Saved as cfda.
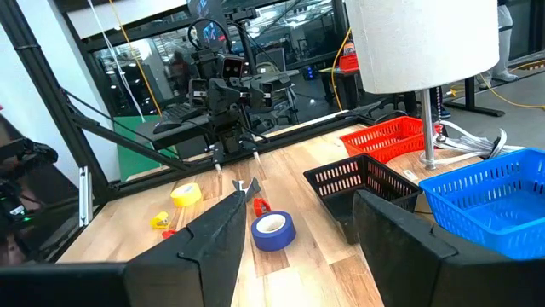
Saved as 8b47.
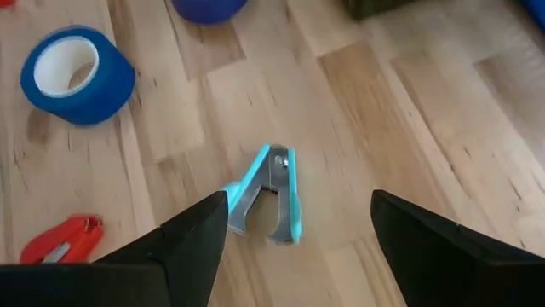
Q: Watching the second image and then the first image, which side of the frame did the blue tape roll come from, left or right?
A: Left.
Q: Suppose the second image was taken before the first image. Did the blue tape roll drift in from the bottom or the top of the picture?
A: The top.
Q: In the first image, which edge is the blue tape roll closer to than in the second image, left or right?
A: Right.
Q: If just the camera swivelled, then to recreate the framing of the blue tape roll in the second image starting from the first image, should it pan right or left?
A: Right.
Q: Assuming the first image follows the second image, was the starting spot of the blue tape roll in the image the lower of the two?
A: No.
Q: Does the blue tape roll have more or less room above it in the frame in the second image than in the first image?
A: Less.
